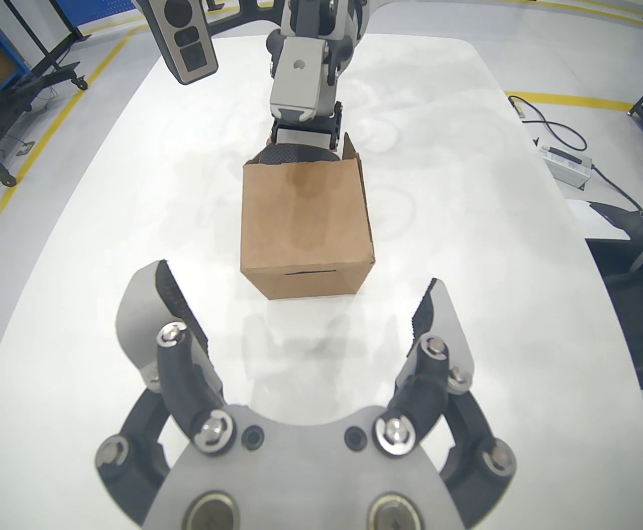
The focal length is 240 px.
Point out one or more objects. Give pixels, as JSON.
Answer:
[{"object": "carton", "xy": [306, 226]}]

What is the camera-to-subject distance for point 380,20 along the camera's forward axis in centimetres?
169.1

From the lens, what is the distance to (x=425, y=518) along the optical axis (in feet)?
0.145

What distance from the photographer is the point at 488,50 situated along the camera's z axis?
56.50 inches

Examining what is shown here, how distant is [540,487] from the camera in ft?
0.472

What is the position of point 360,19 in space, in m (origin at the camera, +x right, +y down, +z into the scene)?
(0.040, -0.186, 0.167)

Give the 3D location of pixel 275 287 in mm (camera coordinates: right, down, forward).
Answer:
(-24, 14, 182)

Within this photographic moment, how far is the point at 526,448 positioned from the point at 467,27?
8.533 feet

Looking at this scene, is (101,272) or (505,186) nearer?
(101,272)

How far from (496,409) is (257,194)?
23.3 centimetres

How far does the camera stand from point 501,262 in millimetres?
223

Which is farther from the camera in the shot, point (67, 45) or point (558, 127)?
point (67, 45)

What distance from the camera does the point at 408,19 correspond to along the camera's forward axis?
5.518ft

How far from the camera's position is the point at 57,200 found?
3.839 feet

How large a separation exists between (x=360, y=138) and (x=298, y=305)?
23.4cm

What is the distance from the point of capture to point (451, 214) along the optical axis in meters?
0.250

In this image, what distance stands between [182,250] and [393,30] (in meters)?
2.297

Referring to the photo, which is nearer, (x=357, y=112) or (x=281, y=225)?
(x=281, y=225)
